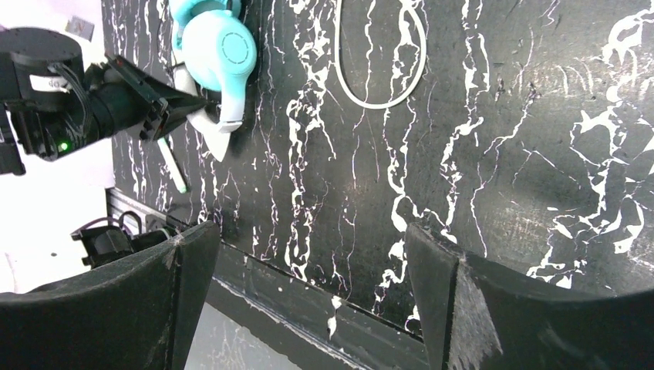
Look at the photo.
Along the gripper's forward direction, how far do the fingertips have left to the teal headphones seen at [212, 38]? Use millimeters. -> 277 mm
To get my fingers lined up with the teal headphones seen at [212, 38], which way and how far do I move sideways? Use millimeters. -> Left 114 mm
